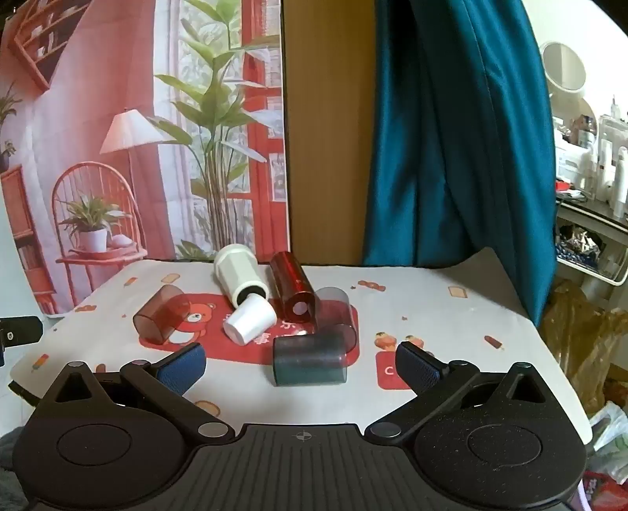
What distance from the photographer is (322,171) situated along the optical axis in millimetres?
721

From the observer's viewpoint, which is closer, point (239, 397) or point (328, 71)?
point (239, 397)

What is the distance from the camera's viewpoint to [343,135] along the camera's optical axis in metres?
0.632

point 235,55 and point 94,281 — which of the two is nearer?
point 235,55

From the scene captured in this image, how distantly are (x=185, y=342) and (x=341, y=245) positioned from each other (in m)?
0.477

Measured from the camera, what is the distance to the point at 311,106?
0.665 metres

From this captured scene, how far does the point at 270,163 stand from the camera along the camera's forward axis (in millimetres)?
806

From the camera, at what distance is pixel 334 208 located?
740 millimetres

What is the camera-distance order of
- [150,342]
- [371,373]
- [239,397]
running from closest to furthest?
[239,397] → [371,373] → [150,342]

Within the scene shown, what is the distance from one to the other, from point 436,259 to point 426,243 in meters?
0.055

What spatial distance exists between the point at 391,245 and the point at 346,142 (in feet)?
0.871

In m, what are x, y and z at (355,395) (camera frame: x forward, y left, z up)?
(0.353, -0.067, -0.155)

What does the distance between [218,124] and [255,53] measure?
0.780 feet

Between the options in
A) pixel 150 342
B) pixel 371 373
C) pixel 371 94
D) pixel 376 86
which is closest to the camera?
pixel 371 373

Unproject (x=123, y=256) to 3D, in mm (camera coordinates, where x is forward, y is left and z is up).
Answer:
(898, 641, 64)

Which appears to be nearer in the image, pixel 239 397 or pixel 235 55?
pixel 239 397

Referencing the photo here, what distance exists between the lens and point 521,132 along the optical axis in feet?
1.061

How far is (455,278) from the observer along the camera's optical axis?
2.004 feet

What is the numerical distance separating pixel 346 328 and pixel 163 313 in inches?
11.73

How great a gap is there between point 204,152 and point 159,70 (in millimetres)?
310

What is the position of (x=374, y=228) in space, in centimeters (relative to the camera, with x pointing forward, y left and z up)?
(64.2, -15.9, 10.4)

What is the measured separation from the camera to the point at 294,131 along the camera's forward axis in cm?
73.8

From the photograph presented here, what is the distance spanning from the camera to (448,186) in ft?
1.676
